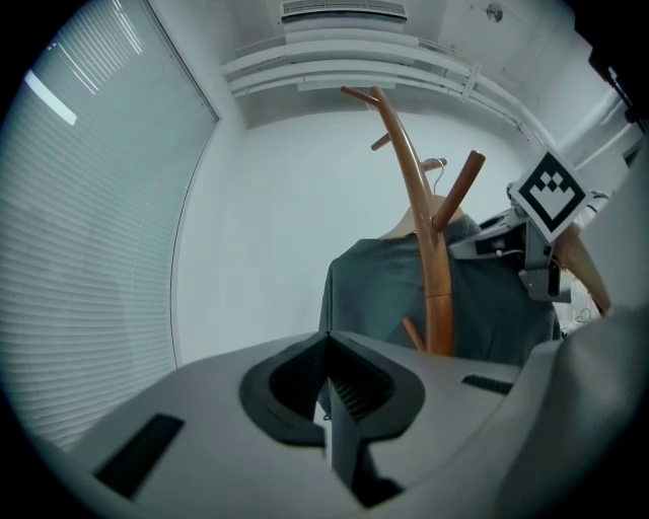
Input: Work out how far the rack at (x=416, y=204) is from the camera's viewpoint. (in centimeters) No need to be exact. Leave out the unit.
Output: 15
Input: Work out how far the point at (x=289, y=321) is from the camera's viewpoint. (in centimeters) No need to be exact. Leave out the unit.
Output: 62
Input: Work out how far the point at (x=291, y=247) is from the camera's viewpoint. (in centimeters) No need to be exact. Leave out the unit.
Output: 68
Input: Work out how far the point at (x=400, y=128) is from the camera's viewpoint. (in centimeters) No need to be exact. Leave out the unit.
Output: 17
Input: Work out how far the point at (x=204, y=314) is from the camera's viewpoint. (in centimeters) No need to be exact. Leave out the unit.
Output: 56
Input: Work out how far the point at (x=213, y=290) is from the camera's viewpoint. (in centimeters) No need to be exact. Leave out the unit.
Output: 64
